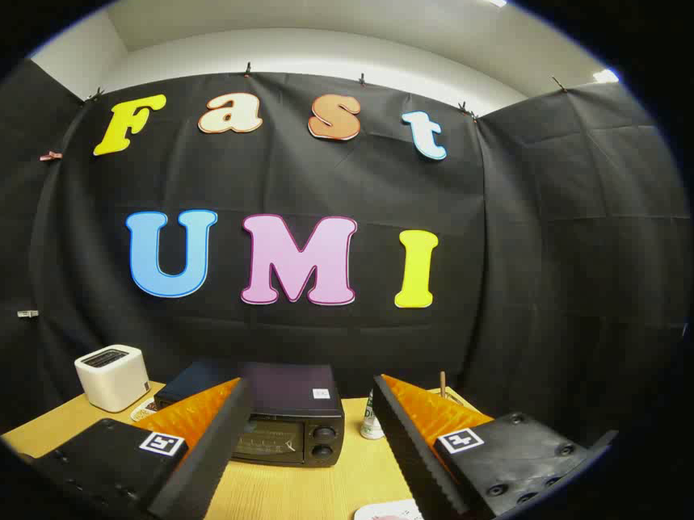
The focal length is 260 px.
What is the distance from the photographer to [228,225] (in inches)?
30.21

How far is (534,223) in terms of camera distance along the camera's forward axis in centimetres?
89.9

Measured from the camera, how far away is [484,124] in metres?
1.135

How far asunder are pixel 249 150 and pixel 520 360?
1.376 m

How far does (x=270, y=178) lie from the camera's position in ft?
2.675

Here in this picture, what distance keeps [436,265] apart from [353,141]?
621 mm

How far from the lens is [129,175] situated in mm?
664

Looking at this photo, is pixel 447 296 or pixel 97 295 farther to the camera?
pixel 447 296

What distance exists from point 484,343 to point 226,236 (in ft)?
3.653

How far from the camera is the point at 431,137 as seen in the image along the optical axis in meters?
1.044

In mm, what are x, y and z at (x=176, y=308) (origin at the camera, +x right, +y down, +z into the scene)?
(-539, 174, 705)

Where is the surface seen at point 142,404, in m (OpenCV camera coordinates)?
(-0.537, 0.450, 0.446)

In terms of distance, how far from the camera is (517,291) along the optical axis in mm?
918

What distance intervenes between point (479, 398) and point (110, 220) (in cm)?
169.8

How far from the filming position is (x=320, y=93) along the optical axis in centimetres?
90.1

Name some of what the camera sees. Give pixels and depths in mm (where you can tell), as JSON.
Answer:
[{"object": "table", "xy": [275, 501]}, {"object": "toaster oven", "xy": [283, 424], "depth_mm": 332}]

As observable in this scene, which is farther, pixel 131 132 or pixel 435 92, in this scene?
pixel 435 92

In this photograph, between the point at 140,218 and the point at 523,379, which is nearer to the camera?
the point at 140,218
